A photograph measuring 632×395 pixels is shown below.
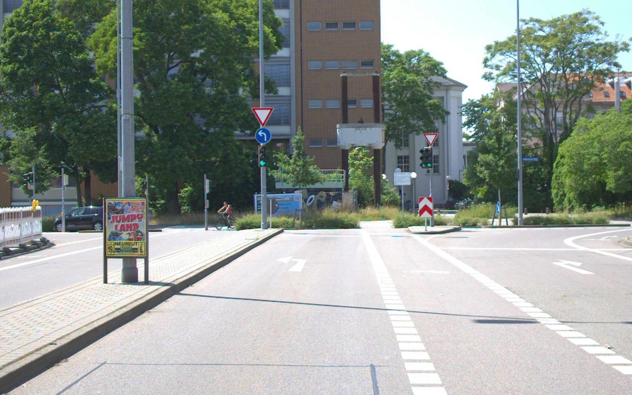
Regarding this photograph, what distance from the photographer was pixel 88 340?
36.7 feet

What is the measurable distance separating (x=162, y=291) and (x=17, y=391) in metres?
7.53

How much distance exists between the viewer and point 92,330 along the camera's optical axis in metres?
11.9

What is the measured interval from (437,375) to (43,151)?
71.1 metres

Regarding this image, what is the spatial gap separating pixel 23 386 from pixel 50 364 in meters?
0.75

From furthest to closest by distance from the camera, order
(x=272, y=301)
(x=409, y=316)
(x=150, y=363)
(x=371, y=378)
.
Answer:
1. (x=272, y=301)
2. (x=409, y=316)
3. (x=150, y=363)
4. (x=371, y=378)

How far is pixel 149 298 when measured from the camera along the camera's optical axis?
1534cm

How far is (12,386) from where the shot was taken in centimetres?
877

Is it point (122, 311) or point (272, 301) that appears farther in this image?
point (272, 301)

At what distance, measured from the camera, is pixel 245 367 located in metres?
10.4

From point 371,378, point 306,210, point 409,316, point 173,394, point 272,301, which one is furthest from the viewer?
point 306,210

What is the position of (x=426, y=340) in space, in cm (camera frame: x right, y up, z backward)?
(116, -149, -1237)

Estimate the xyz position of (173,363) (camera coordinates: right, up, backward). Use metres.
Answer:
(-1.27, -1.46, -10.48)

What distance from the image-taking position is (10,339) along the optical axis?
11058 millimetres

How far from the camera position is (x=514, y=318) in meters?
14.7

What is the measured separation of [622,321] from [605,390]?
5.47 m

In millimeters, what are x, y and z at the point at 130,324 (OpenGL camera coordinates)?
(-2072, -1403, -13140)

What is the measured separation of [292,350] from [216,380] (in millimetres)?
2024

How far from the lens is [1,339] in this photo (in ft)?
36.1

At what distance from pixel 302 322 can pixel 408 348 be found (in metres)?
2.45

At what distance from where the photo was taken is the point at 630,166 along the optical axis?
72.1 meters
